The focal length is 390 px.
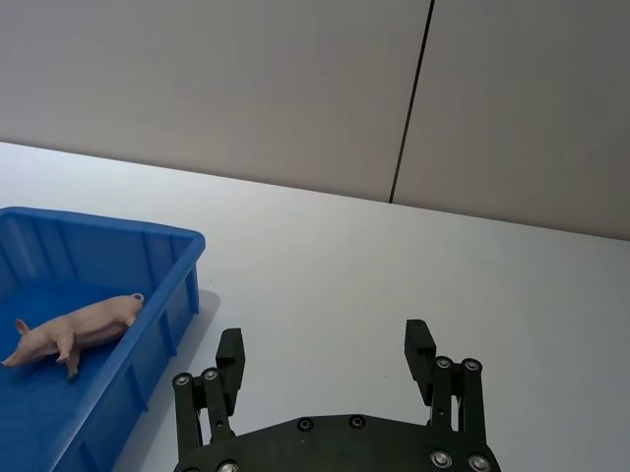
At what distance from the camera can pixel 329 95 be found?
47.3 cm

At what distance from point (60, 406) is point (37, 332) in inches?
2.20

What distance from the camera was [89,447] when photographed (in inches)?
7.52

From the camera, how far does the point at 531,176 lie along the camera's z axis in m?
0.475

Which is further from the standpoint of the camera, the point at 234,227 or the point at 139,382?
the point at 234,227

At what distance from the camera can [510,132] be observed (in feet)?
1.484

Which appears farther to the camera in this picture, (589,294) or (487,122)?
(487,122)

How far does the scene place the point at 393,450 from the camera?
0.331ft

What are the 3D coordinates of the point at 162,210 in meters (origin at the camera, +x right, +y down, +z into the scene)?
(-0.181, -0.031, 0.465)

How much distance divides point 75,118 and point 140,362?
0.460 meters

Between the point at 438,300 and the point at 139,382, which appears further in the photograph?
the point at 438,300

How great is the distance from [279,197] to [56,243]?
10.26 inches

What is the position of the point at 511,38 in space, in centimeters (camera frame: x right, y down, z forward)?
(20.7, -20.7, 40.2)

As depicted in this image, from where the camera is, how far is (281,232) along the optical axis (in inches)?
17.54

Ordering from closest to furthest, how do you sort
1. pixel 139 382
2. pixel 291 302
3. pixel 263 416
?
pixel 139 382
pixel 263 416
pixel 291 302

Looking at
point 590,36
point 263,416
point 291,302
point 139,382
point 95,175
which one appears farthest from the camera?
point 95,175

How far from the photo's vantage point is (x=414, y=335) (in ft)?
0.544

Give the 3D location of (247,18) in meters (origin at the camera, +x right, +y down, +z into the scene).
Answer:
(-0.076, -0.252, 0.443)

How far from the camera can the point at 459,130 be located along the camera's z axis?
1.523ft

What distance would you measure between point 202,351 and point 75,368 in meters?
0.088

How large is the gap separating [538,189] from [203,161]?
0.449m

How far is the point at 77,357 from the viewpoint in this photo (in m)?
0.278

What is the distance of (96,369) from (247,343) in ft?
0.361
